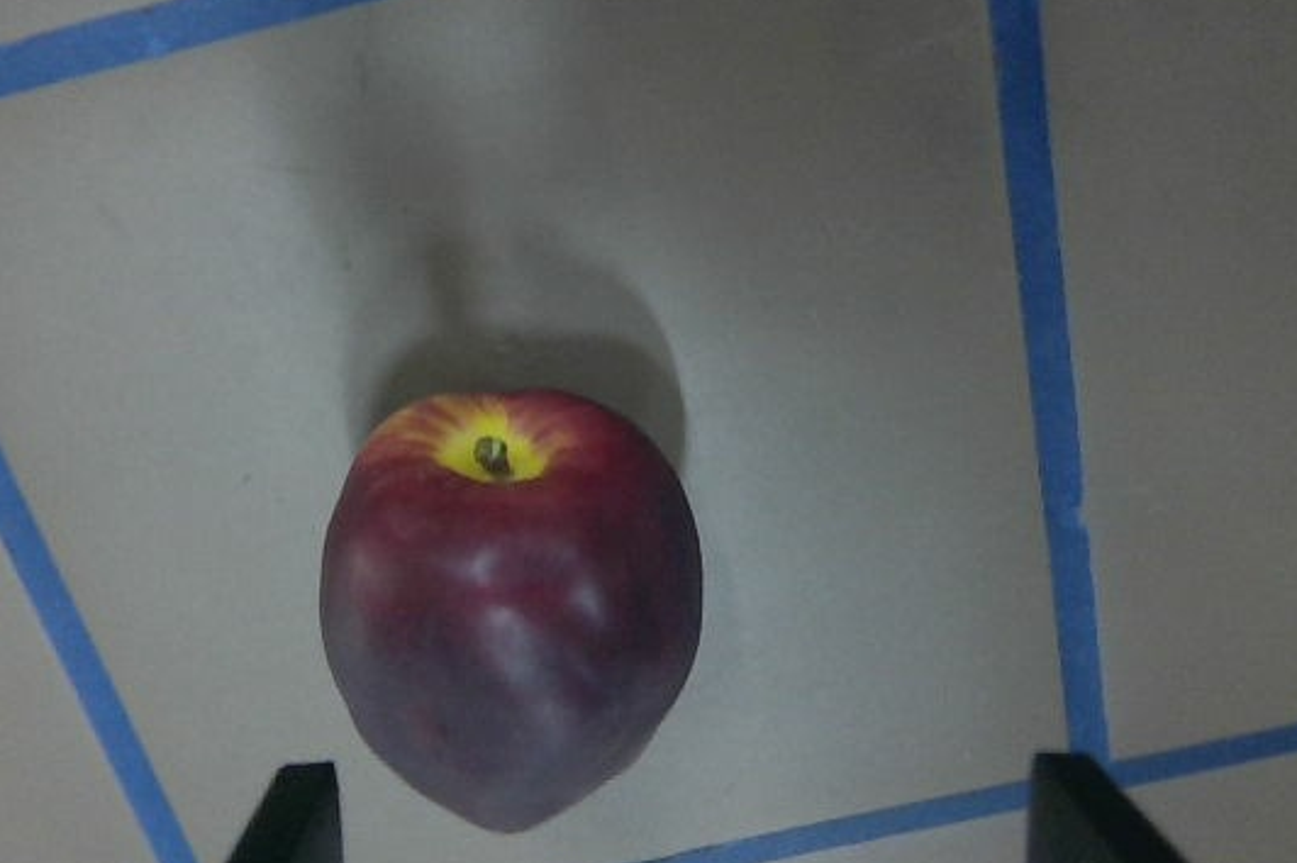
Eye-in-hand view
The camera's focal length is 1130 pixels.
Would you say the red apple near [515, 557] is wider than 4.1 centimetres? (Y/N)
Y
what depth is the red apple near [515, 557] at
19.6 centimetres
